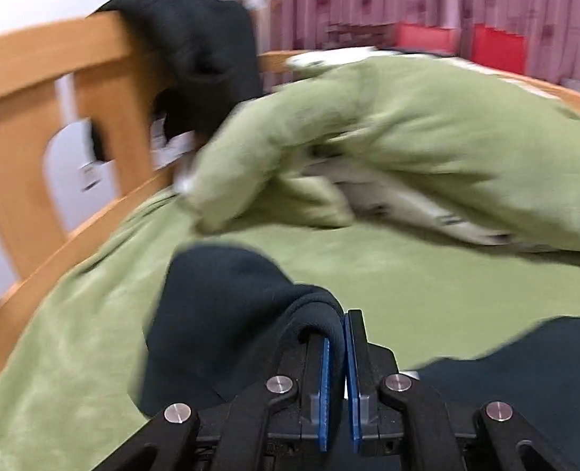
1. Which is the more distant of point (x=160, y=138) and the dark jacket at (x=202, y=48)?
I think point (x=160, y=138).
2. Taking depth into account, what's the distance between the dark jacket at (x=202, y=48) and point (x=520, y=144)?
Approximately 50.7 centimetres.
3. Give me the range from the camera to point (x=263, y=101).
It's about 44.7 centimetres away.
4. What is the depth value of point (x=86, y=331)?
I'd estimate 35.7 centimetres.
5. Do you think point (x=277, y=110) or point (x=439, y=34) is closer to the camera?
Point (x=277, y=110), by the look of it.
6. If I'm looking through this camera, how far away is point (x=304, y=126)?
Its depth is about 43.6 centimetres.
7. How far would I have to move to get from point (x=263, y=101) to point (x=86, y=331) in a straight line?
They're about 40.0 centimetres apart.
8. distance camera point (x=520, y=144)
Its depth is about 35.4 centimetres.
